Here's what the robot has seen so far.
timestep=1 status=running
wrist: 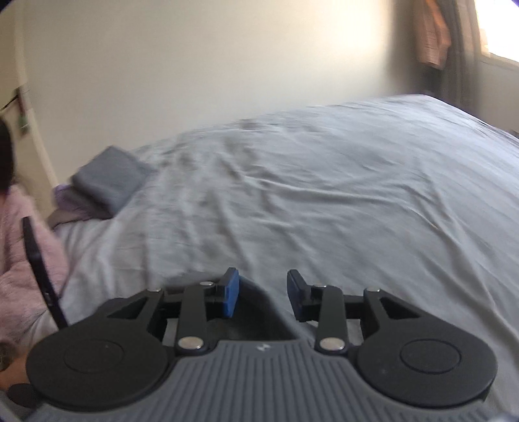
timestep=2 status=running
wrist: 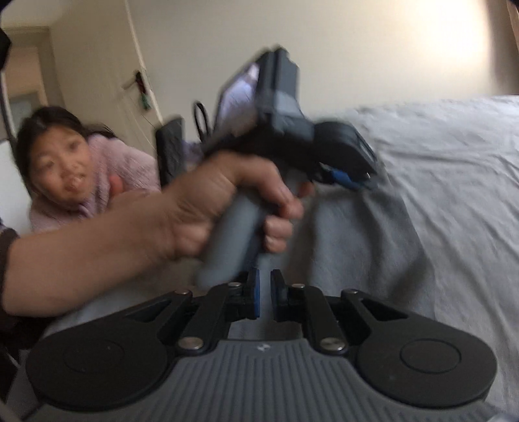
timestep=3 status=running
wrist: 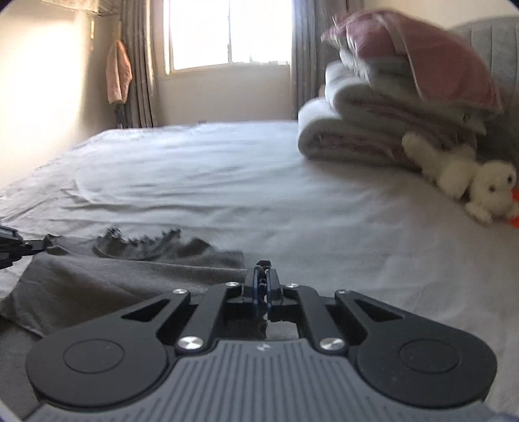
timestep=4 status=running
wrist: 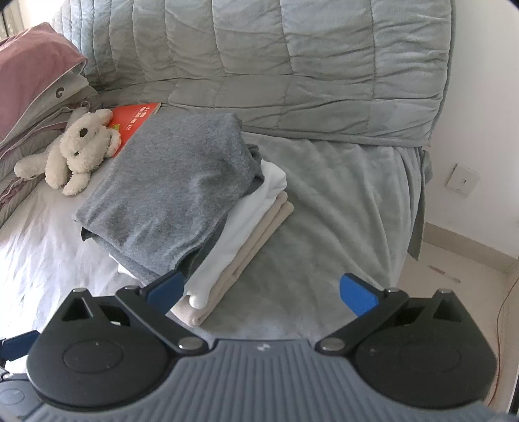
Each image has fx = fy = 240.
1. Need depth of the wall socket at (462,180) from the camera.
524mm
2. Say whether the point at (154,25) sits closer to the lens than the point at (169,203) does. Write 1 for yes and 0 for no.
0
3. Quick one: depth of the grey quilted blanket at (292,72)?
356mm
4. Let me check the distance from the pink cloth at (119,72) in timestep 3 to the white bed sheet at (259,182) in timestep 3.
2342mm
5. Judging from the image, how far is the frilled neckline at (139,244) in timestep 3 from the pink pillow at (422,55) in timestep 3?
625mm
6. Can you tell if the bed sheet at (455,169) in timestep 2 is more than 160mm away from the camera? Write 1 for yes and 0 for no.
1
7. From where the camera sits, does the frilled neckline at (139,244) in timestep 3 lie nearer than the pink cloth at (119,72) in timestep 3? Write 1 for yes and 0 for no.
1
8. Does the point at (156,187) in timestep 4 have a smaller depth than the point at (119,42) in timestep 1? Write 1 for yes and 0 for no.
1
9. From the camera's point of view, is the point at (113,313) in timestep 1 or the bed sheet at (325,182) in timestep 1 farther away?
the bed sheet at (325,182) in timestep 1
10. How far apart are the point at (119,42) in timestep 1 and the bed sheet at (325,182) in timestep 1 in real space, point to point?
1309mm
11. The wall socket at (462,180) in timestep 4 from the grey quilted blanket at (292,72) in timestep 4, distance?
586mm
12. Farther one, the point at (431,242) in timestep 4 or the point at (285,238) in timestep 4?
the point at (431,242) in timestep 4
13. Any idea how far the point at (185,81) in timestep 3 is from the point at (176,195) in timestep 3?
2212mm
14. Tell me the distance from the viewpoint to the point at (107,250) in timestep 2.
171mm
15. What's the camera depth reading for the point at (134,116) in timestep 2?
1308mm
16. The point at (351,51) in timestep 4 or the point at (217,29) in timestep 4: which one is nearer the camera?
the point at (351,51) in timestep 4
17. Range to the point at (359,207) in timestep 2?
251mm
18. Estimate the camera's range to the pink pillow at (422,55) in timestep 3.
334mm
